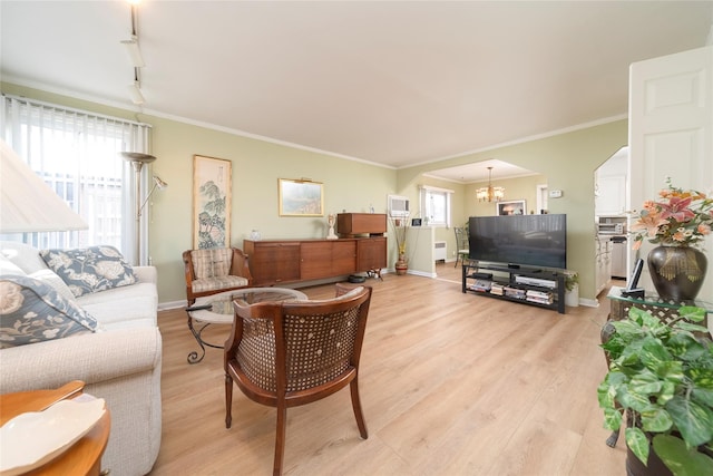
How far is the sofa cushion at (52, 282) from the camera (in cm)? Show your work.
Edges: (32, 272), (75, 299)
Actual span: about 35.1 cm
Span in the image = sqrt((75 - 32)^2 + (299 - 272)^2) = 51 px
Focal length: about 260 px
Depth = focal length * actual span / span in the image = 260 * 35.1 / 51 = 178.9 cm
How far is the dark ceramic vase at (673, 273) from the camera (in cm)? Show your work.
Edges: (646, 262), (707, 262)
Actual span: about 32.6 cm
Span in the image = 707 - 646 = 61 px
Depth = focal length * actual span / span in the image = 260 * 32.6 / 61 = 139.0 cm
